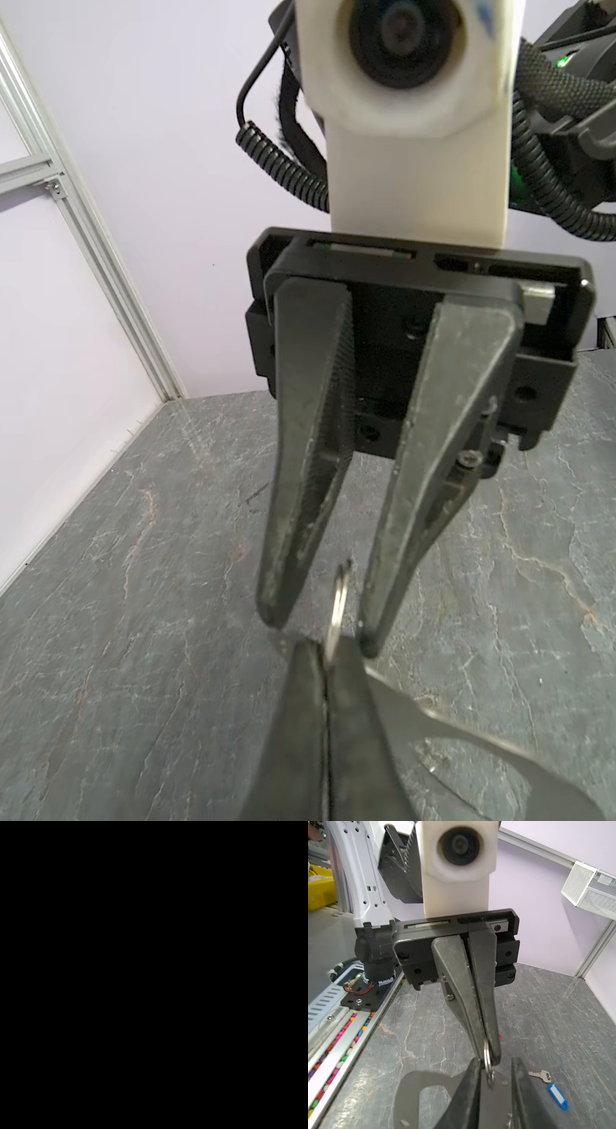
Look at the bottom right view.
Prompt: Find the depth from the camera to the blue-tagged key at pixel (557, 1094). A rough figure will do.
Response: About 33 cm from the camera.

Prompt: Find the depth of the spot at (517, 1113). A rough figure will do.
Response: About 6 cm from the camera.

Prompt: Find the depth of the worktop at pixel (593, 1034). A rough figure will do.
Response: About 47 cm from the camera.

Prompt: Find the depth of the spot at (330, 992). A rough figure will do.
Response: About 45 cm from the camera.

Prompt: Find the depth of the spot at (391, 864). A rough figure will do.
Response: About 24 cm from the camera.

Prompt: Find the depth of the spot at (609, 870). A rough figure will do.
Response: About 52 cm from the camera.

